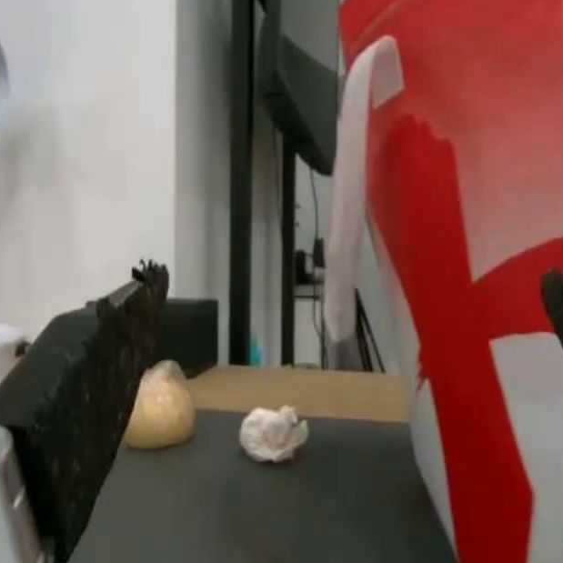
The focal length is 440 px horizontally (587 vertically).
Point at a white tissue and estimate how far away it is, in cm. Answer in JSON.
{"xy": [273, 434], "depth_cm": 43.3}
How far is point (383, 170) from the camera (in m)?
0.242
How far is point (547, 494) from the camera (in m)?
0.168
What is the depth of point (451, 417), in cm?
20.9
